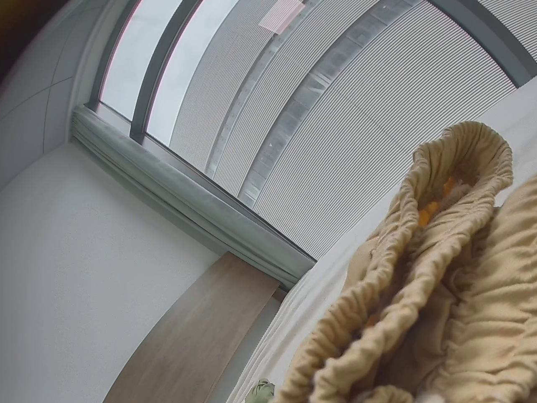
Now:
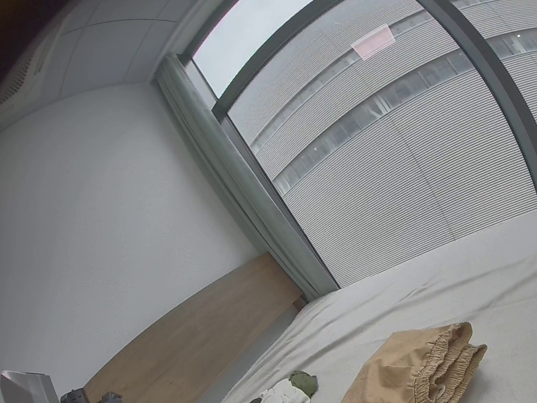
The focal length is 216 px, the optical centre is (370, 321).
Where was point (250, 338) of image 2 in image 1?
[230, 352]
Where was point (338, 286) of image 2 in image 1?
[315, 261]
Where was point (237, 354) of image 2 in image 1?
[219, 374]
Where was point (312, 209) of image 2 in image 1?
[258, 186]
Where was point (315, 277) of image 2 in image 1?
[286, 260]
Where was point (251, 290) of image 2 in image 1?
[218, 298]
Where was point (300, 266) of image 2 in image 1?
[265, 254]
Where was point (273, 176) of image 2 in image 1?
[208, 170]
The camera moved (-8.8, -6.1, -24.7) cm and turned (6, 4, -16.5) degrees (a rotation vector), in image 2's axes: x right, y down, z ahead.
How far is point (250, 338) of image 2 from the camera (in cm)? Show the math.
Match in image 1: (230, 352)
Lens distortion: too large to triangulate
Estimated depth ≈ 109.1 cm
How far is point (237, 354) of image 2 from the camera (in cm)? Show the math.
Match in image 1: (219, 374)
Lens distortion: too large to triangulate
Estimated depth ≈ 100.6 cm
